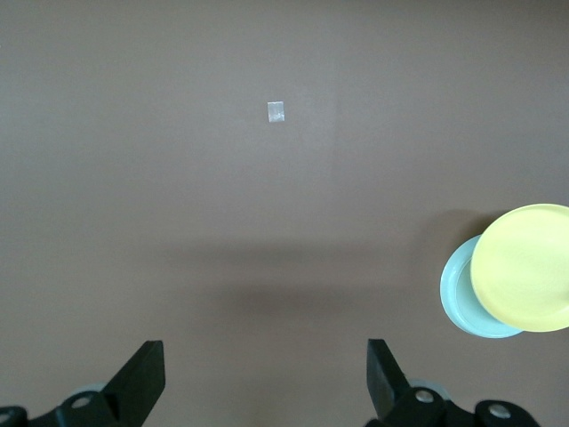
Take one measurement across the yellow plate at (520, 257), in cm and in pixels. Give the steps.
Physical span ≈ 17.0 cm
Opposite edges: (520, 208), (520, 328)
Apparent span = 328 - 208 = 120 px
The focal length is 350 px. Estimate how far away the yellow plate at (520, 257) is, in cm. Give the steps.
Depth = focal length × physical span / apparent span = 350 × 17.0 / 120 = 49.6 cm
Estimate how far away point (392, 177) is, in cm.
53.8
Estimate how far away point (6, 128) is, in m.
0.53
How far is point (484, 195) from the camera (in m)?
0.54
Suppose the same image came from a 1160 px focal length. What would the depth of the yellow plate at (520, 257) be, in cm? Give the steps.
Depth = focal length × physical span / apparent span = 1160 × 17.0 / 120 = 164.3 cm
